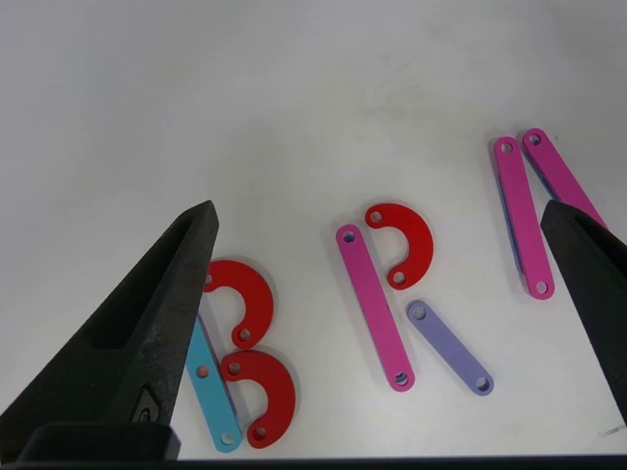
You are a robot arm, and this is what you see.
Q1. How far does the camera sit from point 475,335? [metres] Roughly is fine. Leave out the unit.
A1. 0.32

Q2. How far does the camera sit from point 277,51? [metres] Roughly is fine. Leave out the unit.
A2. 0.35

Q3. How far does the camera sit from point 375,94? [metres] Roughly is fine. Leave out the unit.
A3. 0.34

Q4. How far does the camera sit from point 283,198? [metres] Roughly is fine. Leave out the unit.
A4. 0.34

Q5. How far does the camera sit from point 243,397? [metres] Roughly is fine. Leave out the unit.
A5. 0.32

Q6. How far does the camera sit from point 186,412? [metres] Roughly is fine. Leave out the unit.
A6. 0.32

